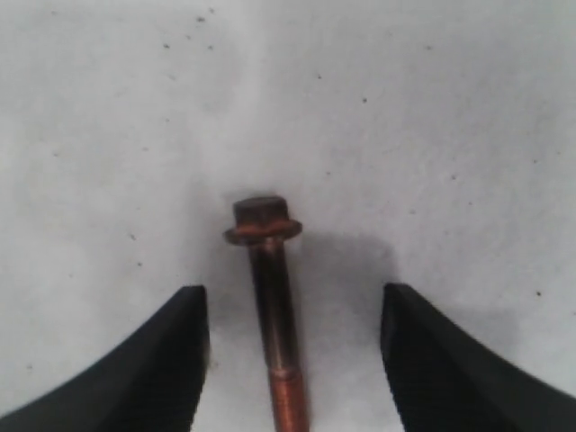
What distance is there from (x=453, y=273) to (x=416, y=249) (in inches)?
0.51

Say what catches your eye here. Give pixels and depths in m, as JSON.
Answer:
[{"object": "bench", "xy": [422, 109], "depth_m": 0.129}, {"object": "bolt", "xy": [271, 305], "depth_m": 0.121}]

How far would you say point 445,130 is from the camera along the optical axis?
12.9 centimetres

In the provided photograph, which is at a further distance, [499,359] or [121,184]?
[121,184]

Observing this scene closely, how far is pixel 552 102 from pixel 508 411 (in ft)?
0.313

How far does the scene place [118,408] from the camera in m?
0.065

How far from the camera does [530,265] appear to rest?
0.131 m

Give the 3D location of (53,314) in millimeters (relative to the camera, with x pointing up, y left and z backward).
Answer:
(-38, 76, -144)

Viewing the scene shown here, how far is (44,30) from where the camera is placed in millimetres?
135

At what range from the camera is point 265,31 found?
5.11 inches

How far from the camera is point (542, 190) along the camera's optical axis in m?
0.129

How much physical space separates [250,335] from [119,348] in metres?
0.061

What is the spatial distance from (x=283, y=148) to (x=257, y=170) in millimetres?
10

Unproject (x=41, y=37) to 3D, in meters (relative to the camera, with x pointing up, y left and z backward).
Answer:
(0.048, 0.074, -0.135)

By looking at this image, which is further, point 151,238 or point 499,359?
point 151,238

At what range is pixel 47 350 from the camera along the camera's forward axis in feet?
0.478

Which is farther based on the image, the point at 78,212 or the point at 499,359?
the point at 78,212

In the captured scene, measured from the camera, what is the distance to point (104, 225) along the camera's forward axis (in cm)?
14.0
